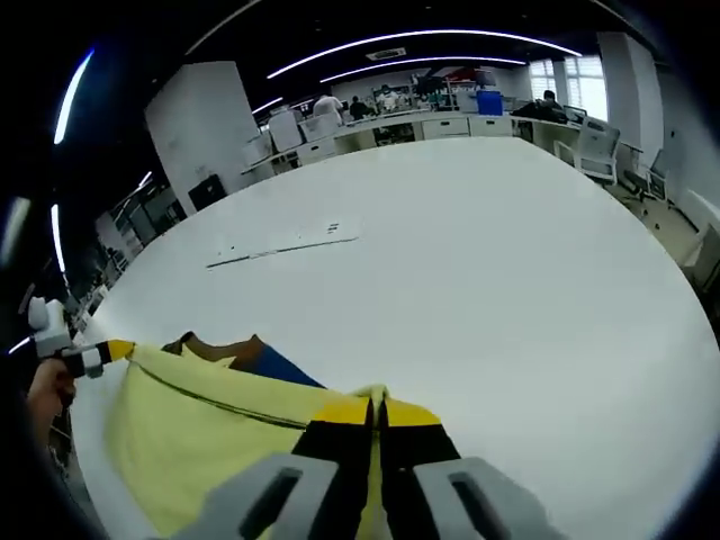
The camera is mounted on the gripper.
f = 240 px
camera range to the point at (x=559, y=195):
25 centimeters
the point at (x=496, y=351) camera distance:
13 centimeters
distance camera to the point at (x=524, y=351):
12 centimeters
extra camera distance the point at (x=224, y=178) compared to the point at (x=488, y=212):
183 centimeters
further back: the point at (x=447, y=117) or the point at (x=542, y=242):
the point at (x=447, y=117)
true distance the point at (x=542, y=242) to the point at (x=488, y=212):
8 centimeters
